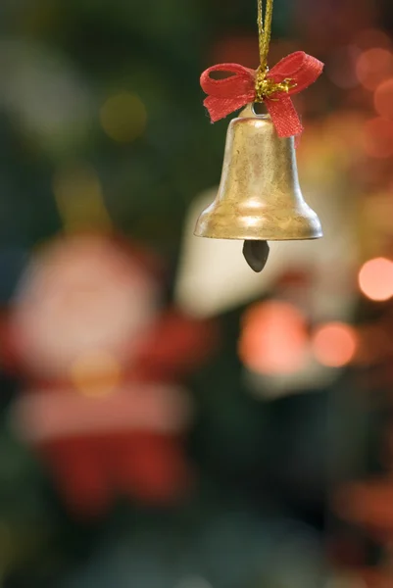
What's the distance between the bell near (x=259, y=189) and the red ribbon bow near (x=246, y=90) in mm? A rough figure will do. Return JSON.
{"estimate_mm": 34}
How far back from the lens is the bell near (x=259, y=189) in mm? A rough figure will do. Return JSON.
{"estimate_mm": 465}
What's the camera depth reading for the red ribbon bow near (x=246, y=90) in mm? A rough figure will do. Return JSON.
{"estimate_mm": 441}
